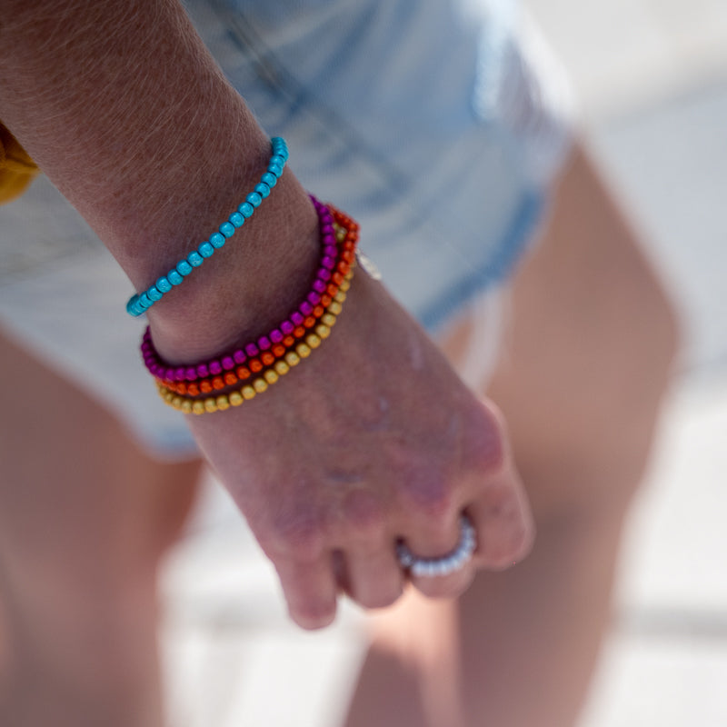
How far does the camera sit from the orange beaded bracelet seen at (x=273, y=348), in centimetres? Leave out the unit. 35.1
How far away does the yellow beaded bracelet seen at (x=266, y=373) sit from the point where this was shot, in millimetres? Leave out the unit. 353
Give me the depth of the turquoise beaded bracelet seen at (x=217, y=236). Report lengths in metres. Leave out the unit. 0.338
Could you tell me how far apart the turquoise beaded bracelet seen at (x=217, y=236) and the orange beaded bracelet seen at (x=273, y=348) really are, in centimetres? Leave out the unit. 3.3
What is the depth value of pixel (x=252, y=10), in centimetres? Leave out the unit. 36.8
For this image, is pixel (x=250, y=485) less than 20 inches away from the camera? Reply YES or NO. YES
